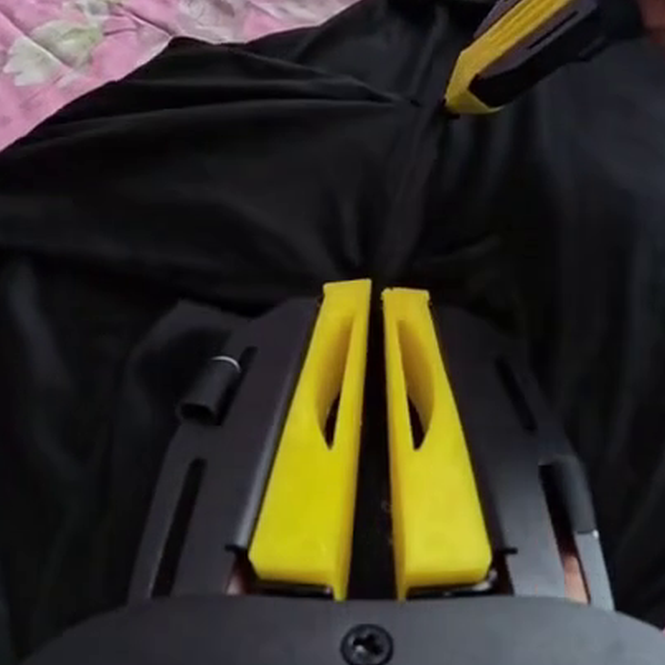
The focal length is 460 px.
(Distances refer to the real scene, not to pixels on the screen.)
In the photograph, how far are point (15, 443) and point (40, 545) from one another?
0.05m

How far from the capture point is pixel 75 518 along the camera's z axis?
0.18 metres

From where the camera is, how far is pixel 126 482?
0.608 ft

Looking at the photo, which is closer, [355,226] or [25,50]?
[355,226]

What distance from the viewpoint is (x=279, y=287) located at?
20.9cm

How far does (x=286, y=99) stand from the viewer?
0.25 m

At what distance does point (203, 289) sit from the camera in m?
0.21

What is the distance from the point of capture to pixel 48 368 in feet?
0.69

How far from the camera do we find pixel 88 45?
0.30 metres

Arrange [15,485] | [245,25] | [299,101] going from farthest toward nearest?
[245,25], [299,101], [15,485]

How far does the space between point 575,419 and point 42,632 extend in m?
0.26

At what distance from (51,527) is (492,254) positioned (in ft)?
0.83

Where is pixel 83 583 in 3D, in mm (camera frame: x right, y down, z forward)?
(-110, 110, 172)

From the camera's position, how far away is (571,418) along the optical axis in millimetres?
197

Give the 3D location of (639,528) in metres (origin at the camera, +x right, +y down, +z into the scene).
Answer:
(0.141, 0.097, 0.179)

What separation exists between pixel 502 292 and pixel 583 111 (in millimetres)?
165

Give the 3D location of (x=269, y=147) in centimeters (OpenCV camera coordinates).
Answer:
(-3.6, -10.0, 24.1)

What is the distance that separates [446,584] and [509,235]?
206mm

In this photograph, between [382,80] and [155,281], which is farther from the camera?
[382,80]

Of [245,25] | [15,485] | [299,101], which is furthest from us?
[245,25]

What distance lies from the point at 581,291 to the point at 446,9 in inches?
9.95

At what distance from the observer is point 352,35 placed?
0.976 ft

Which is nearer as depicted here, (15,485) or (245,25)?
(15,485)
